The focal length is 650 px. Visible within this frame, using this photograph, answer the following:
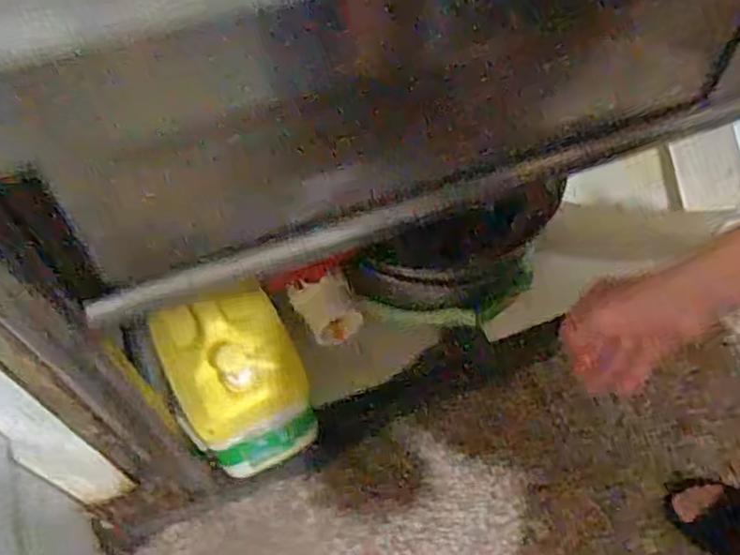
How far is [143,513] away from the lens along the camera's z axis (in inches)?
33.15

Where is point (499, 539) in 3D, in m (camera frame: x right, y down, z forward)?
(0.176, 0.357, 0.886)

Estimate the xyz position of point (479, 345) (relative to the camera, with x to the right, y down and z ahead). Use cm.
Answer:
(16.4, 10.1, 96.8)

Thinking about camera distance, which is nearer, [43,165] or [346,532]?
[43,165]

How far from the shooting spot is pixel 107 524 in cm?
82.7

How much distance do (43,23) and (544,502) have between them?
2.760 ft

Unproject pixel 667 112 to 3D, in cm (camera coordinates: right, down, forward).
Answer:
(24.0, -13.4, 52.5)

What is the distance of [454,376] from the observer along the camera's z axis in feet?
3.175

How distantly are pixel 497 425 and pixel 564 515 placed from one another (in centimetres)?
14.9

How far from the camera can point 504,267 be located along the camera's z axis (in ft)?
2.665

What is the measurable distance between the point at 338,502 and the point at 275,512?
0.088 meters

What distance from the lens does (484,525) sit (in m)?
0.898

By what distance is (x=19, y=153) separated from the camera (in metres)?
0.370

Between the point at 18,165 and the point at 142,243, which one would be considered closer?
the point at 18,165

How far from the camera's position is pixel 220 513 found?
2.883ft

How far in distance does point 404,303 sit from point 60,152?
507mm

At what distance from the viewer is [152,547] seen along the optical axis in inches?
33.34

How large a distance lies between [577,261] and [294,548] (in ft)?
1.899

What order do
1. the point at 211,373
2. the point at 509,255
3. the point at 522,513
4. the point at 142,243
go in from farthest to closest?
the point at 522,513
the point at 509,255
the point at 211,373
the point at 142,243

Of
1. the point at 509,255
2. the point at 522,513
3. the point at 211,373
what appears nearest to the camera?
the point at 211,373

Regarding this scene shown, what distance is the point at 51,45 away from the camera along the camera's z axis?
32.4cm

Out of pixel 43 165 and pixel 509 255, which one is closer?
pixel 43 165

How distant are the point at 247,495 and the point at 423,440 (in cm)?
26.1
